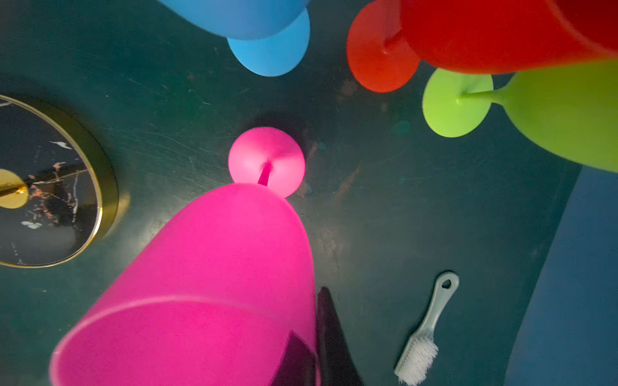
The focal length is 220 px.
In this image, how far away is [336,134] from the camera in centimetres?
22.5

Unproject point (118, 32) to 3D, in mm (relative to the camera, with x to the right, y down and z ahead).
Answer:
(-167, -117, 187)

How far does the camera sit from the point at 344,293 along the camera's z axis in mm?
277

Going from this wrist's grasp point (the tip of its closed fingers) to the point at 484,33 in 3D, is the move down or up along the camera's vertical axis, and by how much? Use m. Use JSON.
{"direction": "up", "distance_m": 0.098}

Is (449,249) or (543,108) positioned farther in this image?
(449,249)

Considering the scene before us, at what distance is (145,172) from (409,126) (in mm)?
275

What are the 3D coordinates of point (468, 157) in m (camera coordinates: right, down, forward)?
(0.177, -0.021, 0.243)

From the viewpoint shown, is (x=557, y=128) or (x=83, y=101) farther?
(x=83, y=101)

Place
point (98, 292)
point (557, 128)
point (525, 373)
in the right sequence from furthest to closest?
point (525, 373), point (98, 292), point (557, 128)

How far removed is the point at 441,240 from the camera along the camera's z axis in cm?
26.8

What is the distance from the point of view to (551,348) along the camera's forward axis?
0.325 meters

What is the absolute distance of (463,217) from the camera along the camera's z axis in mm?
262

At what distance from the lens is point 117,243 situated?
0.773 ft

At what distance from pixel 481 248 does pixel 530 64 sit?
268mm

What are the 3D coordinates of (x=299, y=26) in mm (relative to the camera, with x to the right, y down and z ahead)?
(-10, -127, 195)

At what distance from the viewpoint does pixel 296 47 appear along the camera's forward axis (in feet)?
0.656

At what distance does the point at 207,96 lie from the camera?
20.6cm

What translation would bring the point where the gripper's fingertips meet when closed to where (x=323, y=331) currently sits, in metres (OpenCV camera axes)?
(0.005, -0.005, -0.026)

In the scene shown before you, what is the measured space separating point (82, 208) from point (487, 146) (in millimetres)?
418

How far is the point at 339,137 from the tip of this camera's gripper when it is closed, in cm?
16.2

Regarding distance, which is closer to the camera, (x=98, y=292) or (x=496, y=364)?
(x=98, y=292)

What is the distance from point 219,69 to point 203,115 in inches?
1.69

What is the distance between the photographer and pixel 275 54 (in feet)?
0.657

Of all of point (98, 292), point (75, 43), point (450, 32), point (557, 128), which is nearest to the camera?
point (450, 32)

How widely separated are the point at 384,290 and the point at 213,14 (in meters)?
0.309

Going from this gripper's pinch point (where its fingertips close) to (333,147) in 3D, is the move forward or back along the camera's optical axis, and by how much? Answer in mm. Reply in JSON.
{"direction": "forward", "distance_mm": 134}

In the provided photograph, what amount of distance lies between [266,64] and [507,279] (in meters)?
0.392
